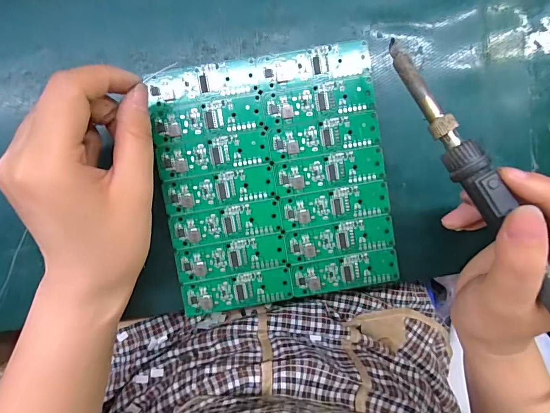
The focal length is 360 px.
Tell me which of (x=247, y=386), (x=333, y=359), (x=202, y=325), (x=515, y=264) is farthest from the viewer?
(x=202, y=325)

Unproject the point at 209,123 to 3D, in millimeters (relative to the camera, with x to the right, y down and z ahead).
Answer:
(-40, -50, 216)

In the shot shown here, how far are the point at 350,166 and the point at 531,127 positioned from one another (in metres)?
0.124

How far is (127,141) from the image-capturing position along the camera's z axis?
17.6 cm

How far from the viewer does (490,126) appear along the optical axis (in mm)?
234

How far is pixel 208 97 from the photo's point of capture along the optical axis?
0.215 m

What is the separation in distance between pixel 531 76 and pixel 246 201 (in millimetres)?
201

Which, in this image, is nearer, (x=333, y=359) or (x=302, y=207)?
(x=302, y=207)

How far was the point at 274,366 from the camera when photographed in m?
0.285

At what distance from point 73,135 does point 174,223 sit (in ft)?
0.271

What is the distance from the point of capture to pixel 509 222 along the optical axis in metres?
0.162

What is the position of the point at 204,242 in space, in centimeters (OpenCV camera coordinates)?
(-4.4, 2.3, 22.2)

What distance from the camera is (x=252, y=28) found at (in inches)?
8.86

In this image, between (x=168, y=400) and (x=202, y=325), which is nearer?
(x=168, y=400)

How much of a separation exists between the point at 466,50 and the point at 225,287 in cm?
21.5

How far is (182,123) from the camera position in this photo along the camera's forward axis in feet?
0.708

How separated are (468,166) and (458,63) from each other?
0.096 m

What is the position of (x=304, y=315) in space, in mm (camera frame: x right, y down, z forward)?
(27, 102, 334)

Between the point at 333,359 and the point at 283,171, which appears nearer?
the point at 283,171

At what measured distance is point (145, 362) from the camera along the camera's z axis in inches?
12.74

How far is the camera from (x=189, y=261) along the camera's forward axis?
0.728ft

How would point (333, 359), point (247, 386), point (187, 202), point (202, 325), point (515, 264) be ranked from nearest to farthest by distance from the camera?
point (515, 264) < point (187, 202) < point (247, 386) < point (333, 359) < point (202, 325)

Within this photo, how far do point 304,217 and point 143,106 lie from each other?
0.111 m
